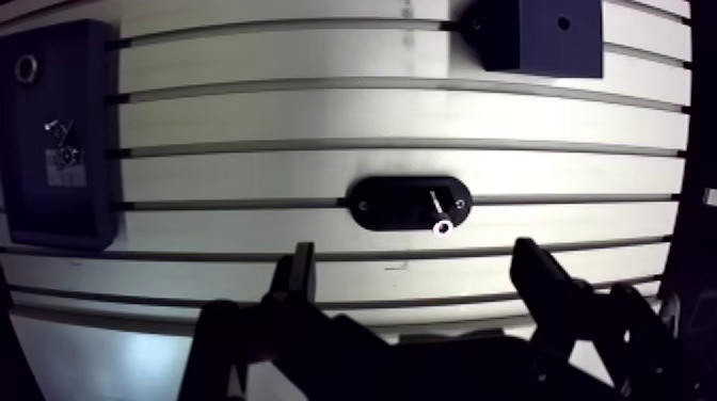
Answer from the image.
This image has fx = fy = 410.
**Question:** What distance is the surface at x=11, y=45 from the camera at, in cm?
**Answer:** 27.7 cm

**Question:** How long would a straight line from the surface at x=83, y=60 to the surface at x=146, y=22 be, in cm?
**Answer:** 7.1 cm

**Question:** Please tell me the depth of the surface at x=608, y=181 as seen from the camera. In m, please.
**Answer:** 0.345 m

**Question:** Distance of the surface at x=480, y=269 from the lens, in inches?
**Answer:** 14.5 in

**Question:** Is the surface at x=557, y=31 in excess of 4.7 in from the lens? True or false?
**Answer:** True

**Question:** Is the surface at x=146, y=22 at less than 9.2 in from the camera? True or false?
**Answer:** False

